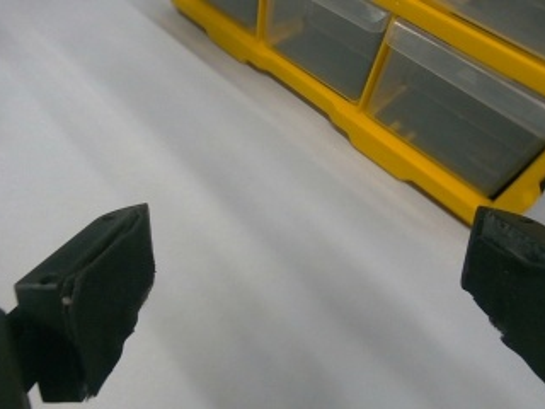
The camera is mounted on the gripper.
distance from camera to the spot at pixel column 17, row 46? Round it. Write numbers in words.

Thirty-four centimetres

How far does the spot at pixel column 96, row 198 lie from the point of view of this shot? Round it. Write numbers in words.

Twenty-six centimetres

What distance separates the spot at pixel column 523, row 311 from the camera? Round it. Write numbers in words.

Seven centimetres

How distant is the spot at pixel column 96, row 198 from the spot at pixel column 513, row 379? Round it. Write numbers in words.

Twenty-nine centimetres

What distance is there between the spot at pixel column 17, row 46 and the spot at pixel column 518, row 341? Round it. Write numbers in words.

Forty-three centimetres

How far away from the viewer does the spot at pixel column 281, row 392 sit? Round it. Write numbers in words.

Twenty centimetres

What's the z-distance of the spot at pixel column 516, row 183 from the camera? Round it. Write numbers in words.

Twenty-three centimetres

